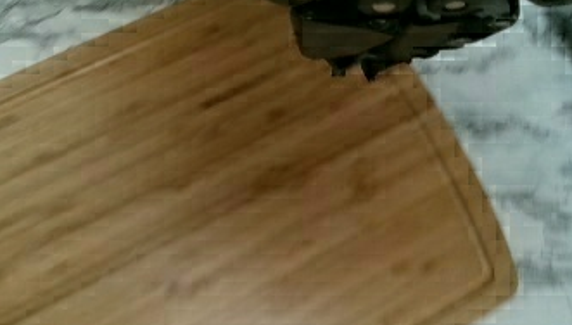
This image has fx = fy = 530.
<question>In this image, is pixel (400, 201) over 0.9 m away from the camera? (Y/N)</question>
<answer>N</answer>
